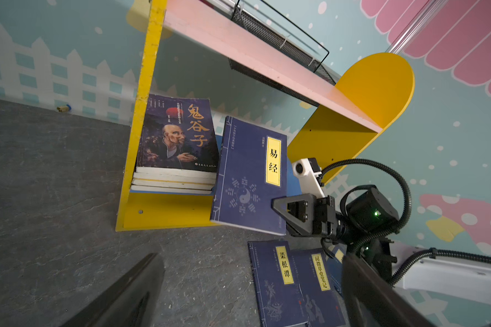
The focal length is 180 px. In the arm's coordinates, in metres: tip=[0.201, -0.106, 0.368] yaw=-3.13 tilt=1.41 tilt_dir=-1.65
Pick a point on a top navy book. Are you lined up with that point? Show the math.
Top navy book: pixel (178, 138)
Spot straight below the gripper: below the picture
Gap right in the picture ≈ -0.077 m
Gap up in the picture ≈ 0.271 m
Picture right, in the arm's axes = (cos(yaw), sin(yaw)) = (cos(-3.13), sin(-3.13)) = (-1.000, -0.012)
Picture up, in the arm's axes = (-sin(yaw), cos(yaw)) = (0.012, -1.000)
Move = gap right × picture right + gap up × picture up = -0.077 × (-1.000, -0.012) + 0.271 × (0.012, -1.000) = (0.080, -0.270) m
Target = tip + move = (0.201, -0.106) + (0.080, -0.270) = (0.281, -0.376) m
Distance to move = √(0.080² + (-0.270)²) = 0.282 m
Lined up (within 0.02 m)? 0.282 ≥ 0.02, so no
